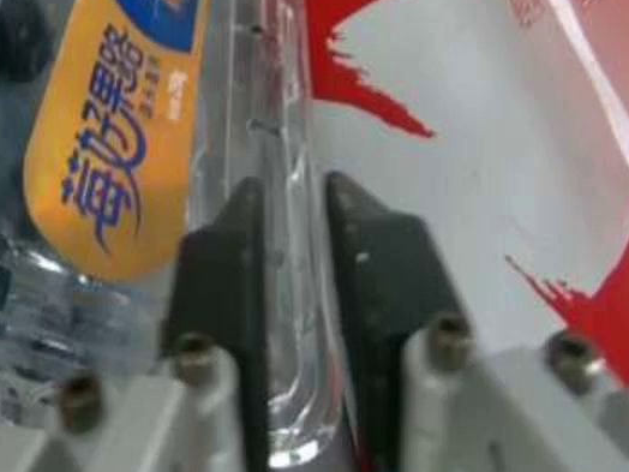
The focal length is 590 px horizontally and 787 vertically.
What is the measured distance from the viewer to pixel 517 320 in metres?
0.273

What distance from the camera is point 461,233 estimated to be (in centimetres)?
28.5

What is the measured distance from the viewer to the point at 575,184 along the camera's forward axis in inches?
10.44

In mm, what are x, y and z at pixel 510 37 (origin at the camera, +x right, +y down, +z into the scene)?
(93, -71, 284)

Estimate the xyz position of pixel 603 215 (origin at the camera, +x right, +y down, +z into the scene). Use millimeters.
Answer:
(120, -7, 260)

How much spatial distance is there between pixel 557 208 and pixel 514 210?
0.057 ft

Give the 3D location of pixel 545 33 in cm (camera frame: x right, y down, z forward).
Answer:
(10.6, -7.1, 27.6)

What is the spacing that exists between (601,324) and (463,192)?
0.070 m

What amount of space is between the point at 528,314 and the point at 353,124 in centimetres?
11.2

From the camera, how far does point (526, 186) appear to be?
0.274 metres

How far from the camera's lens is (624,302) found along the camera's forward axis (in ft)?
0.839

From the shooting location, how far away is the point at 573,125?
0.876 ft

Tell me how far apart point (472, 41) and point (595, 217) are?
0.084 meters

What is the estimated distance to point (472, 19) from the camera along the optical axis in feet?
0.966

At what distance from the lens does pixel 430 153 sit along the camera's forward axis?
29.5 cm

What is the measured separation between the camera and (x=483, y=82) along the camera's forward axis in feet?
0.941
